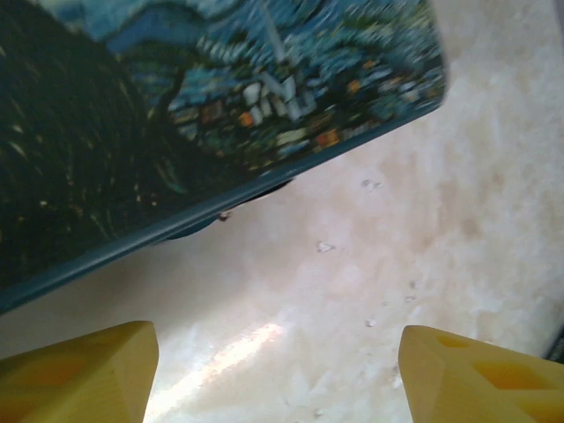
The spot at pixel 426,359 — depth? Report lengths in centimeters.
7.9
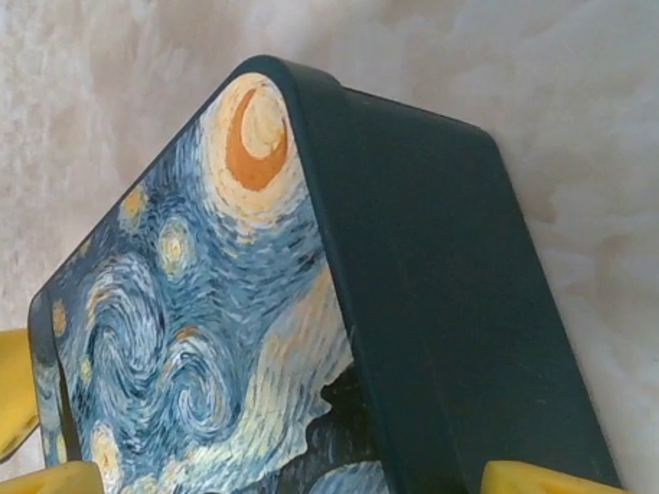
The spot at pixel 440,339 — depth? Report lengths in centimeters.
10.0
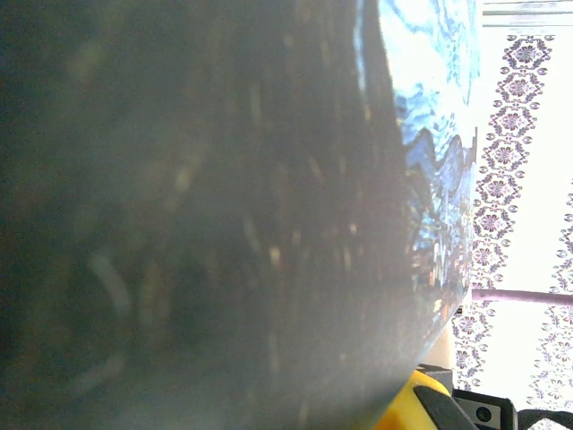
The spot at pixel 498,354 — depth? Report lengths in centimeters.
57.6
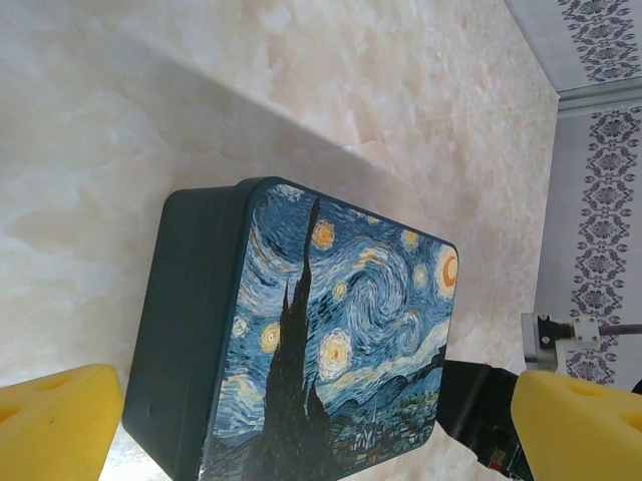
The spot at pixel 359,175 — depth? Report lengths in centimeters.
30.0
